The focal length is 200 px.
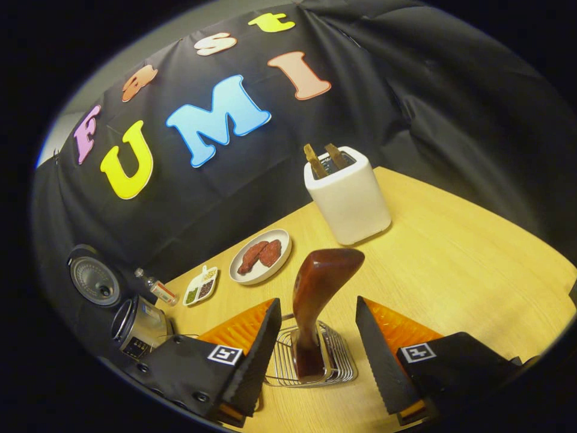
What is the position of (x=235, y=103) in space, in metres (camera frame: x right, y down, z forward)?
(-0.223, -0.491, 0.599)

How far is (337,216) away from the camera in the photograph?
0.32 metres

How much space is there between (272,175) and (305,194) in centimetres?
16.1

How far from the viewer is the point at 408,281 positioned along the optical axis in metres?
0.21

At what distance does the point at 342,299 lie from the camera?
25.9 cm

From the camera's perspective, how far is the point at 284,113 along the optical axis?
0.64 metres

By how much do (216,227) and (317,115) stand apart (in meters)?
0.66

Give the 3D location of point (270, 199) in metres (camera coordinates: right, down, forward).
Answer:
(-0.074, -0.074, 0.761)

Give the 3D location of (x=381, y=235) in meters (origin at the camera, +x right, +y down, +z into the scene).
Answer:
(0.174, 0.040, 0.326)

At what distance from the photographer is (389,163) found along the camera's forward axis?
757 millimetres

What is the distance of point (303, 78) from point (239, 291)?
2.868 ft

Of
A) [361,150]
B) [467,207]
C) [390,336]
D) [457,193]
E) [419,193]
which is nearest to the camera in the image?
[390,336]

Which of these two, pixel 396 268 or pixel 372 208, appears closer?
pixel 396 268

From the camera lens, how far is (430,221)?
274mm

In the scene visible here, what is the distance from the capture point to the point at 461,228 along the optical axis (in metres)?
0.21

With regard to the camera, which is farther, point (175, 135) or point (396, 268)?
point (175, 135)

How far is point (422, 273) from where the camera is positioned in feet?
0.69

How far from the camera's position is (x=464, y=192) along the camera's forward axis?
0.46 m

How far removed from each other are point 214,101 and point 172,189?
1.410 feet

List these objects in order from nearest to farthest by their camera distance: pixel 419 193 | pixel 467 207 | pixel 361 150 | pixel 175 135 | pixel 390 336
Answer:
pixel 390 336 < pixel 467 207 < pixel 419 193 < pixel 175 135 < pixel 361 150

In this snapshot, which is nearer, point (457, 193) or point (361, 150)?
point (457, 193)

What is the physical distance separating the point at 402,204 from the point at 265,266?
366mm

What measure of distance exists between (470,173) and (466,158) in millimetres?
62
